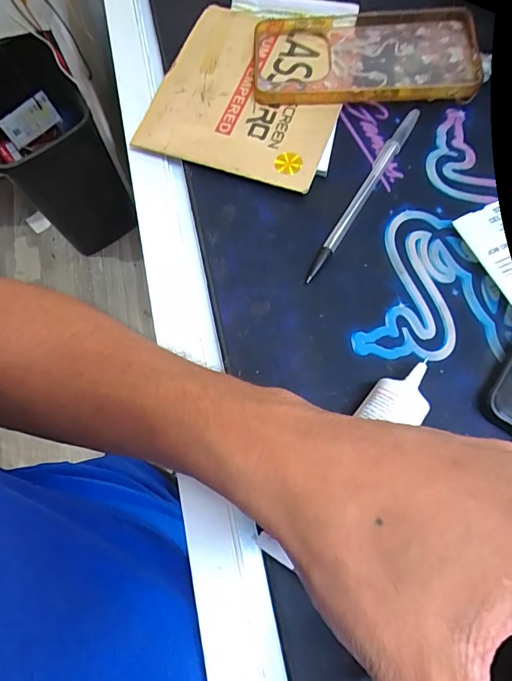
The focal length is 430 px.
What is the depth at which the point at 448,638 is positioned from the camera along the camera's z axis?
0.120 m

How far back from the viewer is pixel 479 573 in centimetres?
12.1

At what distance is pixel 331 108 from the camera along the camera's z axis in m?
0.317

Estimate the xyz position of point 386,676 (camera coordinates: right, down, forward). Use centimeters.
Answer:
(3.7, 9.5, 12.3)

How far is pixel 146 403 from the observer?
0.610 feet

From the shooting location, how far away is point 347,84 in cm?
32.2

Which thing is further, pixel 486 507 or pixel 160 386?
pixel 160 386

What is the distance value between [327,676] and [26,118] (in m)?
1.407

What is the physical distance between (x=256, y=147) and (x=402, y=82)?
125mm

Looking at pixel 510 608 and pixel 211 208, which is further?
pixel 211 208

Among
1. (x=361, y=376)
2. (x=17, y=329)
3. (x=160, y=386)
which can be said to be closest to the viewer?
(x=160, y=386)

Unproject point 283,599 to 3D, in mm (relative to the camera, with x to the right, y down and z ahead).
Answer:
(14, 134, 226)

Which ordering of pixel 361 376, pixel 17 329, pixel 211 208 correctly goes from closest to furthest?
1. pixel 17 329
2. pixel 361 376
3. pixel 211 208

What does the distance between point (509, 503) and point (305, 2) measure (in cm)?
38.7

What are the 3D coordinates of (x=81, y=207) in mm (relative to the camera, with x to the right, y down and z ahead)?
(-505, -384, 1243)

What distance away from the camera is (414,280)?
283 mm

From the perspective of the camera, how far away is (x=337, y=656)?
0.716 ft

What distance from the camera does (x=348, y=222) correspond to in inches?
11.54

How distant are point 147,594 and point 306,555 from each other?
10.2cm

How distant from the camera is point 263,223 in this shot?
0.979 ft

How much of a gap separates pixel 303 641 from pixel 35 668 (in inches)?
5.31

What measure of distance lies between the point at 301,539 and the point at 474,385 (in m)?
0.167
